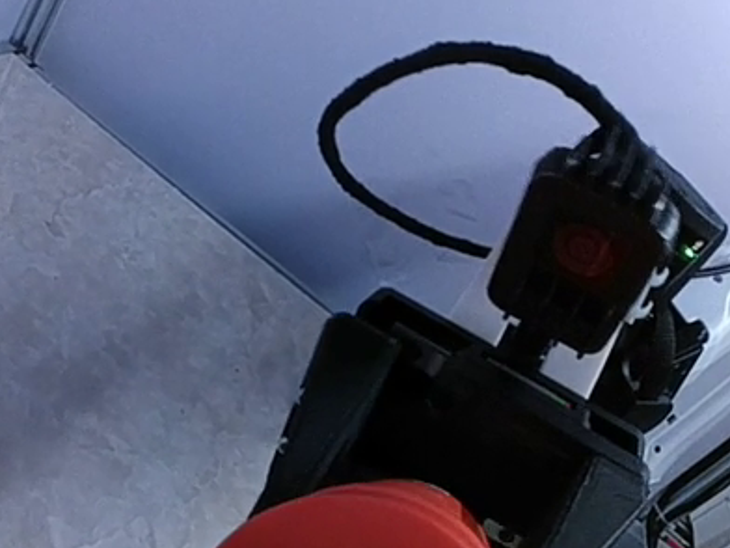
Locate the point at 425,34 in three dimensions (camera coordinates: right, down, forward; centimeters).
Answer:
(6.3, -24.2, 63.7)

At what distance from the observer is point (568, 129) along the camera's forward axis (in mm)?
642

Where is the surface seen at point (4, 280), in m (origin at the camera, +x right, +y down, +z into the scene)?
(-0.270, 0.004, 0.443)

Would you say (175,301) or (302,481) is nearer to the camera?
(302,481)

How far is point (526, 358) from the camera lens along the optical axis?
0.19 m

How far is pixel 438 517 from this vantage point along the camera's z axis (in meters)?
0.09

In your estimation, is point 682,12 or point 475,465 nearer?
point 475,465

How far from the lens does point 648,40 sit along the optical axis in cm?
58.4

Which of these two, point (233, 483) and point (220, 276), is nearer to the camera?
point (233, 483)

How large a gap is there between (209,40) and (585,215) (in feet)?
2.12

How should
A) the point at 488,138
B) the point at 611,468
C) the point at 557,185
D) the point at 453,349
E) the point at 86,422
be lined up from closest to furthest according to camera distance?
1. the point at 557,185
2. the point at 611,468
3. the point at 453,349
4. the point at 86,422
5. the point at 488,138

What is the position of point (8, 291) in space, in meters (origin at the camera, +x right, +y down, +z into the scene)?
(-0.263, 0.012, 0.438)

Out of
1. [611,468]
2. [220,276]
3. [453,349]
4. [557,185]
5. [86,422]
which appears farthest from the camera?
[220,276]

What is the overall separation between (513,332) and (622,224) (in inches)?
2.63

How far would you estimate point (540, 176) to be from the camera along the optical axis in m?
0.14

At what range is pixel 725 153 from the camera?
60.8 centimetres

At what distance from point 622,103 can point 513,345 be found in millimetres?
512

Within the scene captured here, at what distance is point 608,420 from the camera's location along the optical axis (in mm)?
187

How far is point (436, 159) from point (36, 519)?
516 mm

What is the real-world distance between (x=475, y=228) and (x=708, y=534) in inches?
22.62

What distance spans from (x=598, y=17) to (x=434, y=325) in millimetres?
514

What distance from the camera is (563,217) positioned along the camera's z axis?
14.2 cm

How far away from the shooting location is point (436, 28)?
2.077 ft
